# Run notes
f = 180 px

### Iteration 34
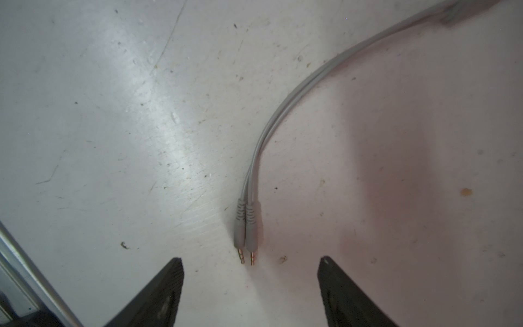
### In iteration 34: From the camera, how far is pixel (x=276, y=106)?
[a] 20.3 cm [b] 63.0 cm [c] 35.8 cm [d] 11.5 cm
d


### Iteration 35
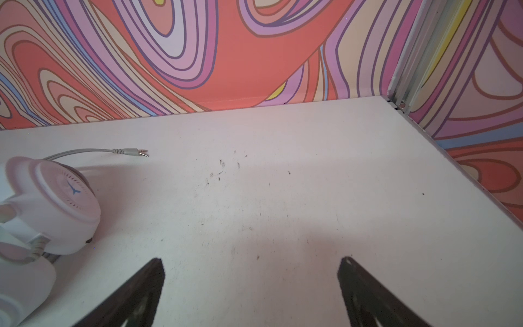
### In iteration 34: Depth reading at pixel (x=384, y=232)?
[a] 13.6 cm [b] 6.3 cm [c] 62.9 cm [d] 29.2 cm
a

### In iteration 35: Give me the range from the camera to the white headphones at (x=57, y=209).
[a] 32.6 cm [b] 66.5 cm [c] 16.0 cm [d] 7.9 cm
c

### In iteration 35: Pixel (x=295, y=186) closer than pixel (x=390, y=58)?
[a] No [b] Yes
b

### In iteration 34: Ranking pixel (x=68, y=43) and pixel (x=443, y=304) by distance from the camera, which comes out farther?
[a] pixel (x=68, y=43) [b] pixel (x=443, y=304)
b

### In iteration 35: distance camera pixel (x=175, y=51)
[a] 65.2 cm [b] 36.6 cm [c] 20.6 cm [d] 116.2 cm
b

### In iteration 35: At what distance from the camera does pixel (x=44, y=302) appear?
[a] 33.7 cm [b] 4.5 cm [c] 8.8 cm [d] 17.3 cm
d

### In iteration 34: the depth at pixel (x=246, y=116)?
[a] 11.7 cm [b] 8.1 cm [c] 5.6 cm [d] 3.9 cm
a

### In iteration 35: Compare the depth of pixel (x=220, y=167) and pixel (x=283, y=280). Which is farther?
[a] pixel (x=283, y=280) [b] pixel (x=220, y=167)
b

